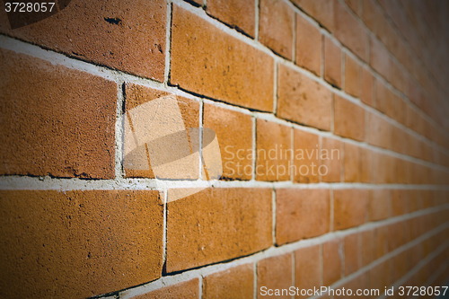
- What is the depth value of the red brick at (218,64)? [inches]
- about 13.8 inches
- Measured from the camera, is pixel (139,202) farther than pixel (247,153)?
- no
- What is the depth value of pixel (281,201)? [inches]
- about 16.9 inches
- distance camera pixel (311,207)
[inches]
- about 19.2 inches
- What distance is there between the red brick at (218,64) and pixel (247,153)? [inches]
- about 4.4 inches
